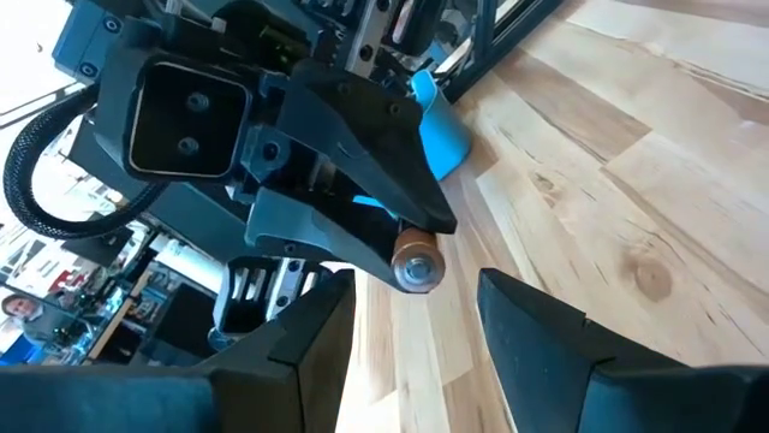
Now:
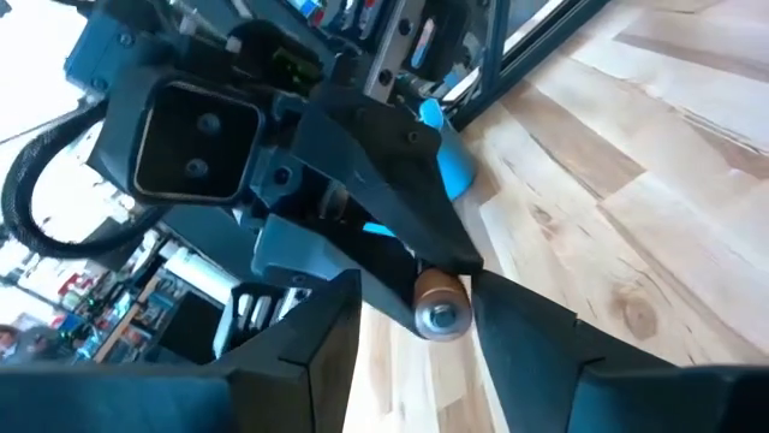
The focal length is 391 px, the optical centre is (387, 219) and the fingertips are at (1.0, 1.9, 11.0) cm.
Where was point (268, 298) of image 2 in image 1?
[263, 271]
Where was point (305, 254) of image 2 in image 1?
[295, 224]
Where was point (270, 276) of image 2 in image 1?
[262, 244]
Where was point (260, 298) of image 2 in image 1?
[255, 271]
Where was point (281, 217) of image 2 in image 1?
[271, 190]
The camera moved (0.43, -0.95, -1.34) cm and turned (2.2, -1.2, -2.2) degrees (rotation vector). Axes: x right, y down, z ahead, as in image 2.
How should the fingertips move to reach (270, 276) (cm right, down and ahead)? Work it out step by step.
Match in image 1: (262, 244)
Lens distortion: small
Corrected for the turn = (262, 244) rotated by (-2.2, 1.2, 2.2) degrees = (269, 254)
Shift in y = 254 − 276 = -22 px
Pixels from centre = 254 − 219 = 35 px
Depth = (focal length × move down − pixels from centre × move ahead) ÷ shift = (391 × (-0.95) − 35 × (-1.34)) ÷ (-22) = (-371.45 − (-46.9)) ÷ (-22) = -324.55 ÷ (-22) = 14.8 cm
Right of the camera = (x − centre x) × depth ÷ focal length = (270 − 387) × 14.8 ÷ 391 = -4.4 cm
Down from the camera = (y − centre y) × depth ÷ focal length = (276 − 219) × 14.8 ÷ 391 = 2.2 cm
Offset = (right, down, depth) − fingertips = (-4.4, 2.2, 14.8) − (1.0, 1.9, 11.0) = (-5.4, 0.3, 3.8) cm
Between the fingers? no
